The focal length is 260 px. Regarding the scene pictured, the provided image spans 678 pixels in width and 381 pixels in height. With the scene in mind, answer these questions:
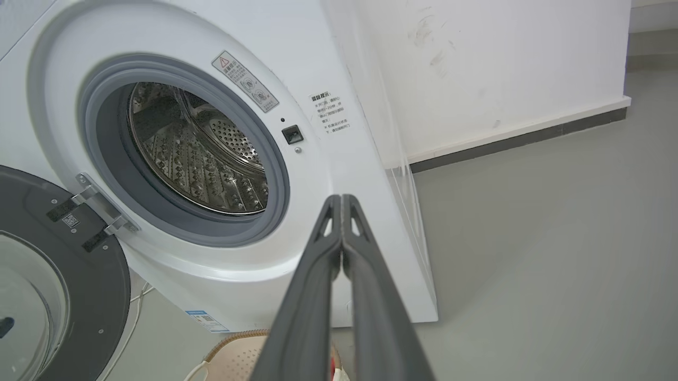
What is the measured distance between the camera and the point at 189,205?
0.562m

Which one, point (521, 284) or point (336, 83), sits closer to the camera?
point (336, 83)

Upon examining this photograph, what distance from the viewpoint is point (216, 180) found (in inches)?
31.68

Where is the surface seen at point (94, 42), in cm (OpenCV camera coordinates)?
(-30.2, -18.0, 30.7)

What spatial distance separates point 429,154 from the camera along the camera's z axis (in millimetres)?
956

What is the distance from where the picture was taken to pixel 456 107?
84.9cm

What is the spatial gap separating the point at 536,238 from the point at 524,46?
538 mm

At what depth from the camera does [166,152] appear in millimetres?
699

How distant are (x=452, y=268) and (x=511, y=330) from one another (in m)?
0.180

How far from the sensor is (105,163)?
16.74 inches

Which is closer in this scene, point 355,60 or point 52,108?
point 355,60

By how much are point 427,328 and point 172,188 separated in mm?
622

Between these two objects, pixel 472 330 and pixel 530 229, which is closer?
pixel 472 330

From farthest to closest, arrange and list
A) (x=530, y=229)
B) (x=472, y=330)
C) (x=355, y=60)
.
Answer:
(x=530, y=229) > (x=472, y=330) > (x=355, y=60)

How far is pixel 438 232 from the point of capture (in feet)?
2.432

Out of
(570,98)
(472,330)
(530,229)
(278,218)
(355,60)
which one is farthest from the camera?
(570,98)

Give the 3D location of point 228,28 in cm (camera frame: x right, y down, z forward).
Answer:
(-11.0, -16.2, 26.1)

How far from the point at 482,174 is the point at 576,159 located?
0.251m

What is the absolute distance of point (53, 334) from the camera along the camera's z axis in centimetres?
41.2

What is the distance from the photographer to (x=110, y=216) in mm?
489

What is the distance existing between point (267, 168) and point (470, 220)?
1.989ft

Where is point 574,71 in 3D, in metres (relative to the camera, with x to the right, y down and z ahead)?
(0.691, -0.339, 0.722)

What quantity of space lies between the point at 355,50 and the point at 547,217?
0.631 meters
